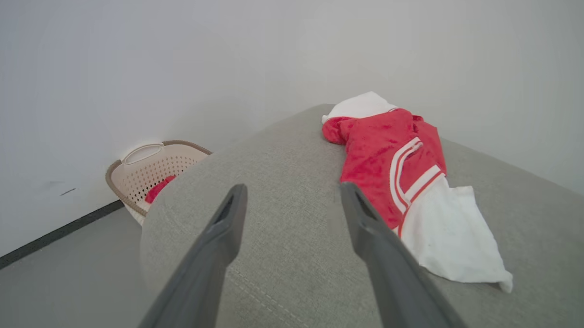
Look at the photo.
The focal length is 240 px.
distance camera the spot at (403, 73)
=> From where the picture was taken, the spot at (403, 73) is about 615 mm away.
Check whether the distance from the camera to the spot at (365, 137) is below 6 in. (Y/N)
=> N
